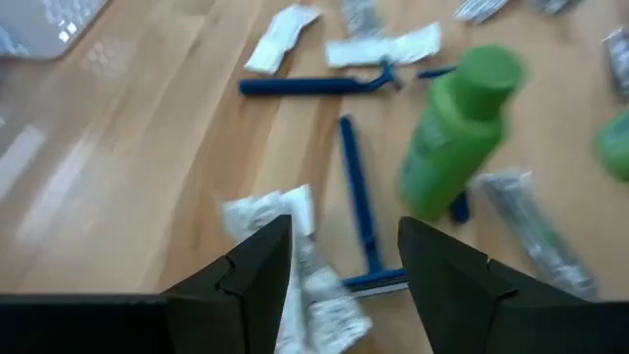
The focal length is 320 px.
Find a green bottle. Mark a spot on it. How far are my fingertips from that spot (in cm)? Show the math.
Where the fingertips would meet: pixel (345, 235), depth ~ 11.0 cm
Green bottle: pixel (457, 134), depth ~ 12.2 cm
Ahead = object depth - fingertip depth = 12.2 - 11.0 = 1.2 cm
Right of the fingertips ~ 4.4 cm
Down from the fingertips ~ -3.6 cm
Straight-line distance = sqrt(ahead**2 + right**2 + down**2) = sqrt(1.2**2 + 4.4**2 + (-3.6)**2) = 5.8 cm
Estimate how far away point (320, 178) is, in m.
0.198
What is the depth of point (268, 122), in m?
0.220
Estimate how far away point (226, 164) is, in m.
0.205
